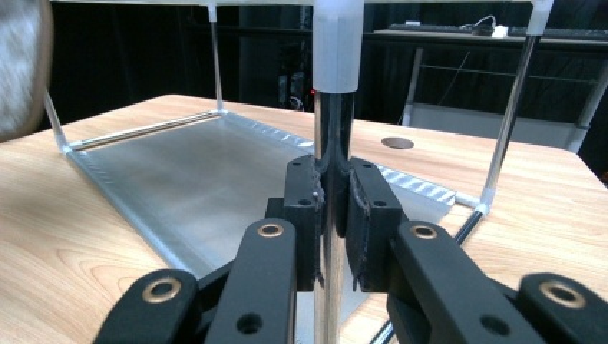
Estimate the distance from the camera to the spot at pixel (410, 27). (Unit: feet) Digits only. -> 4.5
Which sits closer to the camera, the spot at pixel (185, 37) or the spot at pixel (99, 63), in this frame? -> spot at pixel (99, 63)
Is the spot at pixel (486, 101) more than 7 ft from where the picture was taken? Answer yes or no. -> No.
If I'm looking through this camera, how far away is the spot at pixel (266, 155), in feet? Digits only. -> 1.5
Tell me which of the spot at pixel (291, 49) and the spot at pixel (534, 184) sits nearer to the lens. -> spot at pixel (534, 184)
